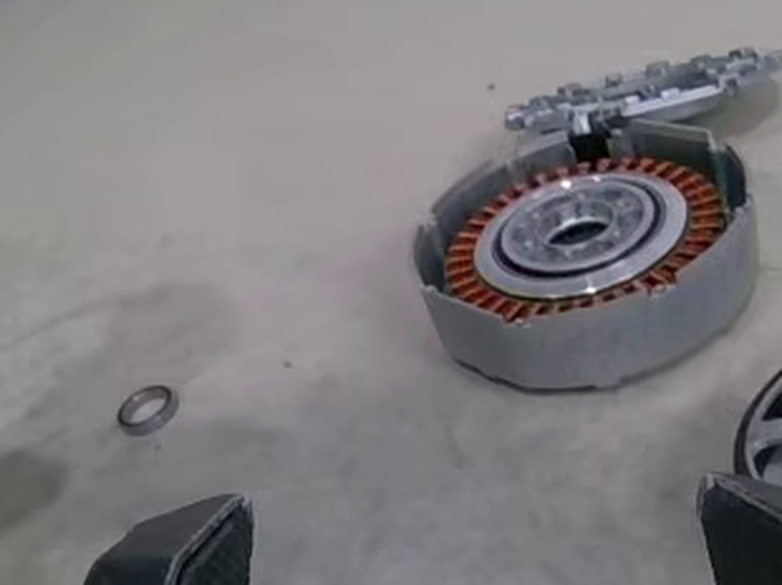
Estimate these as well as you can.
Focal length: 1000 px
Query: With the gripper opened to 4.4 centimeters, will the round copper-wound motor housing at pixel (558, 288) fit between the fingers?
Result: no
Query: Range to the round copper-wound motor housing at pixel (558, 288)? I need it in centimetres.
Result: 23.2
